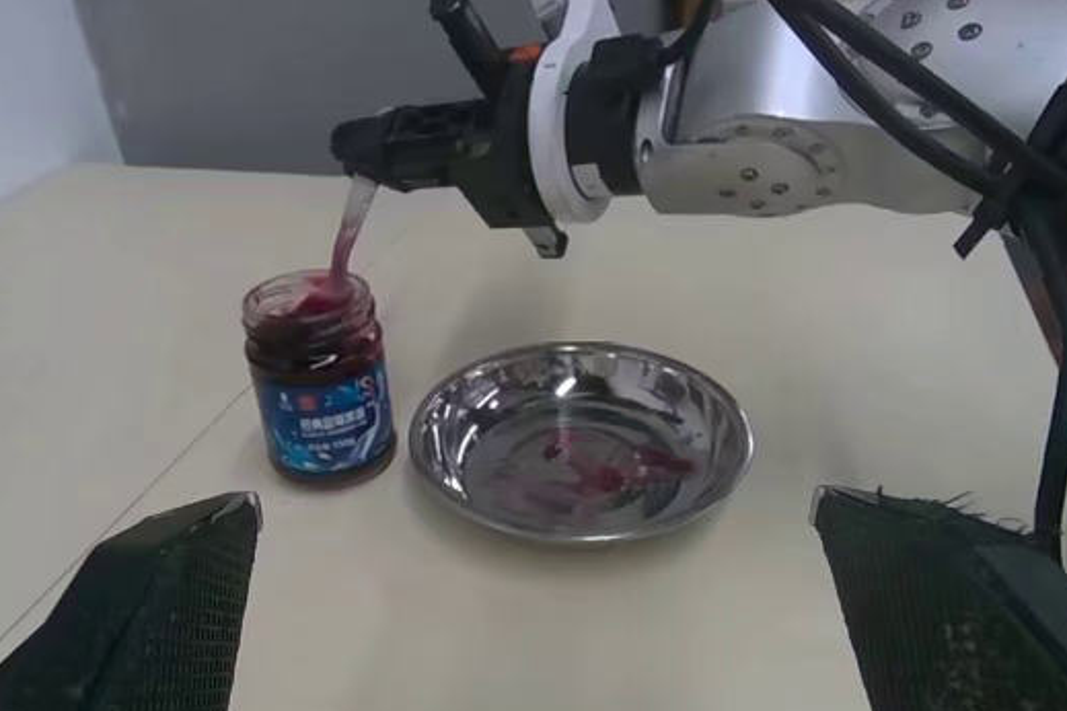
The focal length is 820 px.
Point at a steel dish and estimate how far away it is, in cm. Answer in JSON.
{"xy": [580, 438], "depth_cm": 36.0}
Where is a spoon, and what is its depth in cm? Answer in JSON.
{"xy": [350, 222], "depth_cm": 34.7}
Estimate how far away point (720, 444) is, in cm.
33.1
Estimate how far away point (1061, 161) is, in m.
0.205
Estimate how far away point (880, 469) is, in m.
0.336
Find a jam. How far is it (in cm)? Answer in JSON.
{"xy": [311, 305], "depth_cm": 31.3}
